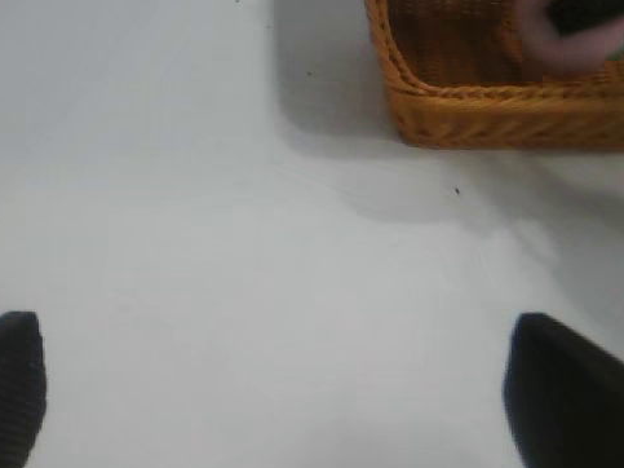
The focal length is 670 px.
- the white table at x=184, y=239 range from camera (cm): 38.3
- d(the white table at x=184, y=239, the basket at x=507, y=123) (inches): 8.1
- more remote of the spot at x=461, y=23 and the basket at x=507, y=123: spot at x=461, y=23
